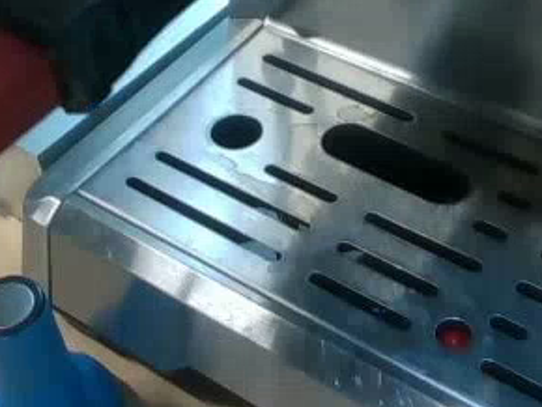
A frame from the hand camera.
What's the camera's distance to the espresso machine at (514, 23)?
roughly 379 millimeters
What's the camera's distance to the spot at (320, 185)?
roughly 387 millimeters
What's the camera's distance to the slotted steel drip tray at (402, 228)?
roughly 372 millimeters
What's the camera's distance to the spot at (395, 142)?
roughly 400 millimeters
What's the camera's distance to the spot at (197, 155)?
roughly 402 millimeters
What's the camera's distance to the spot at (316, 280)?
roughly 363 millimeters
